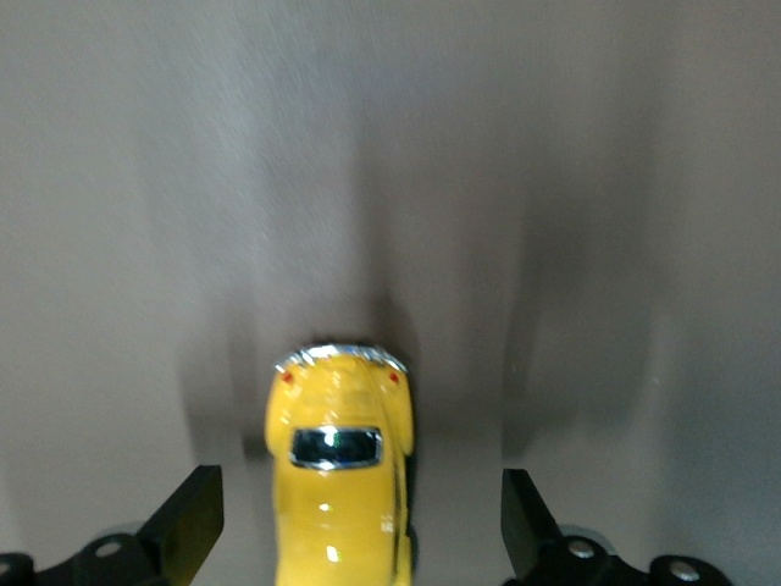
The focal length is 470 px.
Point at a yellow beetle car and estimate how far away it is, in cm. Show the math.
Position in the image: (339, 436)
Endpoints: (275, 465), (404, 465)
Span in pixels = 404 - 275 = 129 px
True span ≈ 3.8 cm
Distance from the camera = focal length * true span / span in pixels = 470 * 3.8 / 129 = 13.8 cm
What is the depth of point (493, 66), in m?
0.133
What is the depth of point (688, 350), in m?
0.158
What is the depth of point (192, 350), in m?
0.153
